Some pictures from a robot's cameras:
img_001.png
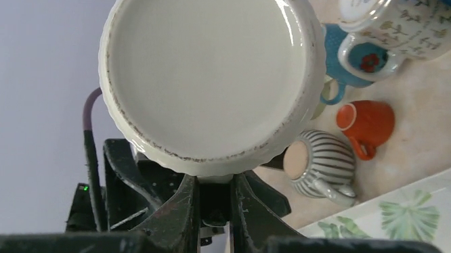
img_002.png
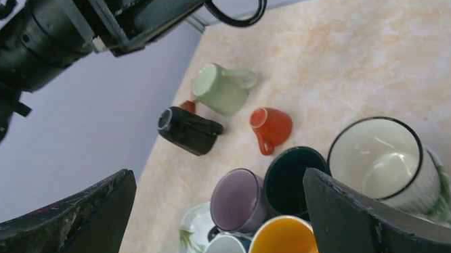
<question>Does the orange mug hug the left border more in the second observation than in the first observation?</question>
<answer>Yes.</answer>
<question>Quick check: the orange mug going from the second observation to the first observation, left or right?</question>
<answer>Right.</answer>
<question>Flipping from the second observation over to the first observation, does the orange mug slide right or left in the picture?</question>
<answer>Right.</answer>
